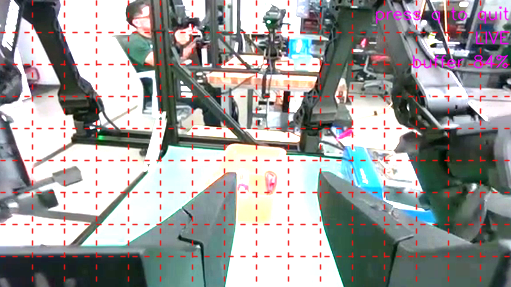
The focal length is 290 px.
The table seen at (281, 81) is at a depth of 5 ft.
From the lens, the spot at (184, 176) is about 2 ft away.
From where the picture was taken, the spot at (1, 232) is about 5 ft away.
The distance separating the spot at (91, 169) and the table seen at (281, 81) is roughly 6 ft.
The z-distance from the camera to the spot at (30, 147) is 9 ft.
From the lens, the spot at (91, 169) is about 8 ft away.
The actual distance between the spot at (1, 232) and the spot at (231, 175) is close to 7 ft.
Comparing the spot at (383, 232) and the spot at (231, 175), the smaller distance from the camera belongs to the spot at (383, 232).
